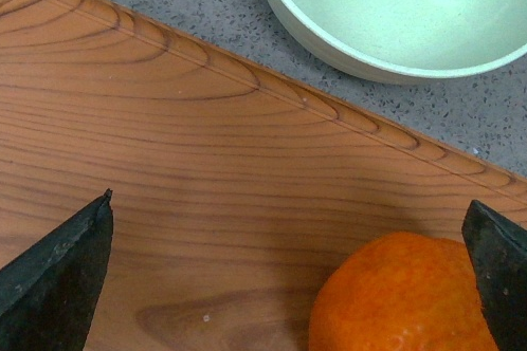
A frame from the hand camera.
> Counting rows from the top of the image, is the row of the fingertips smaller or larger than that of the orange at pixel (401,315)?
The row number is smaller for the fingertips.
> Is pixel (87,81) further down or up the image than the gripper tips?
In the image, pixel (87,81) appears further up.
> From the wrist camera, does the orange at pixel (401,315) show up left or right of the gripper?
It's right for the orange at pixel (401,315).
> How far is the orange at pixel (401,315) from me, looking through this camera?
Maybe 11.6 centimetres.
